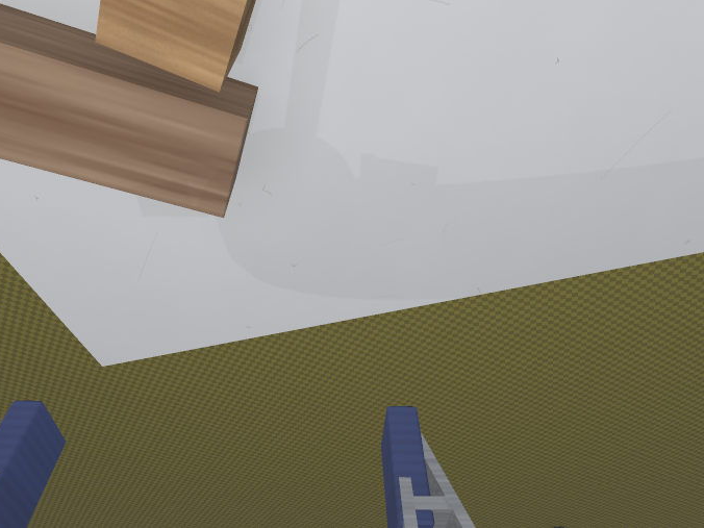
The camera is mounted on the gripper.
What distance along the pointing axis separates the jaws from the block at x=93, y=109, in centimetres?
Around 13.1 cm
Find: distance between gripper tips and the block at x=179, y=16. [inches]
Around 5.3 in
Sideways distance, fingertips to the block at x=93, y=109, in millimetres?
Left: 74 mm
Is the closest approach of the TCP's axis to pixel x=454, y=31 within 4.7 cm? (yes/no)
No
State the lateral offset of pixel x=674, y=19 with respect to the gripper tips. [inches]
Right: 7.0 in
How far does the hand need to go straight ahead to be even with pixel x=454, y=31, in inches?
Around 6.7 in
